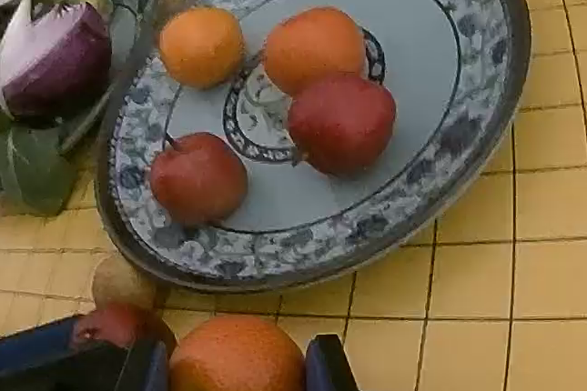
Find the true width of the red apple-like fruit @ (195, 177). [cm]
2.9cm
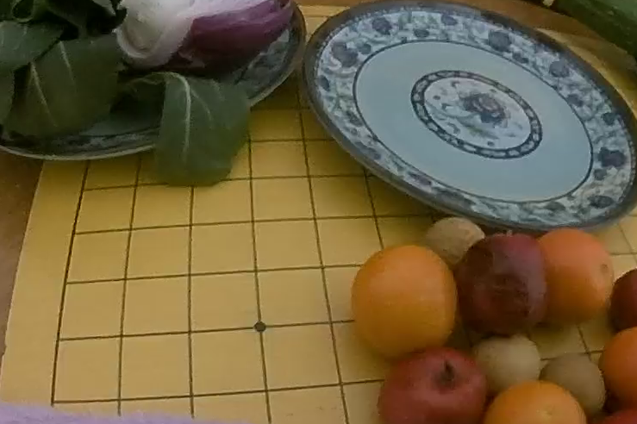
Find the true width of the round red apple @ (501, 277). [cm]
2.7cm
